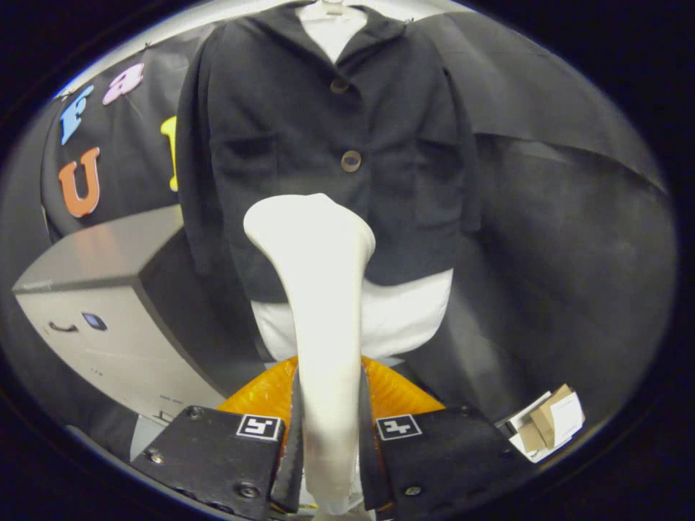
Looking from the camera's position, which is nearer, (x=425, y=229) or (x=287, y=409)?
(x=287, y=409)

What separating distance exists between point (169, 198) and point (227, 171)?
592 mm

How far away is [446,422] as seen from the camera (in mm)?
58

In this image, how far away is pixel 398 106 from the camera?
0.229 m

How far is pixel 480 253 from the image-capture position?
0.633m

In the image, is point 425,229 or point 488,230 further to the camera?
point 488,230

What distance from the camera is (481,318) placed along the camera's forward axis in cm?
66.4

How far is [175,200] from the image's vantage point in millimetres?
589

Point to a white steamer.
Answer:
(318, 304)

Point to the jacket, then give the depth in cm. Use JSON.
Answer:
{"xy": [329, 152], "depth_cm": 23.7}

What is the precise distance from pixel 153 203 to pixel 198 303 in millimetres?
626

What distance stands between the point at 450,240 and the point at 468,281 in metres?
0.465

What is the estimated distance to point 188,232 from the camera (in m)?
0.232

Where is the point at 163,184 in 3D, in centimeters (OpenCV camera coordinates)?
(-59.6, -29.4, 54.0)

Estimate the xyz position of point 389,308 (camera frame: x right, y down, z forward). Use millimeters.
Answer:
(64, 82, 338)

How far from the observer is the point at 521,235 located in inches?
18.36

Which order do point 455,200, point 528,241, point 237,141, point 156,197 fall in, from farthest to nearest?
point 156,197, point 528,241, point 455,200, point 237,141

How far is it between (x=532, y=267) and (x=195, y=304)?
0.695 m

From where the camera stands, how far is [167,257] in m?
0.203
